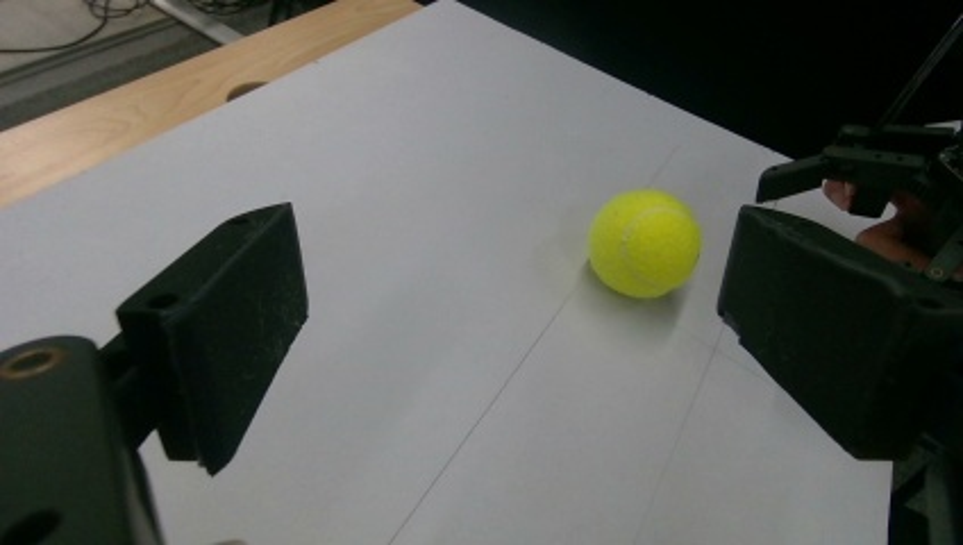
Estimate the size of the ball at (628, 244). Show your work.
Real size ~ 6.3 cm
Endpoints: (589, 244), (700, 244)
Apparent size = 700 - 589 = 111 px
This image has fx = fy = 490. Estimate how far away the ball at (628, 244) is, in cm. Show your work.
Distance = focal length * real size / apparent size = 490 * 6.3 / 111 = 27.8 cm
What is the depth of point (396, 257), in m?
0.313
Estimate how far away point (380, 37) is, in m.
0.479
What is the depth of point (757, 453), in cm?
26.8
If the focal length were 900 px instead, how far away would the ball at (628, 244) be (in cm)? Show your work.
Distance = focal length * real size / apparent size = 900 * 6.3 / 111 = 51.1 cm
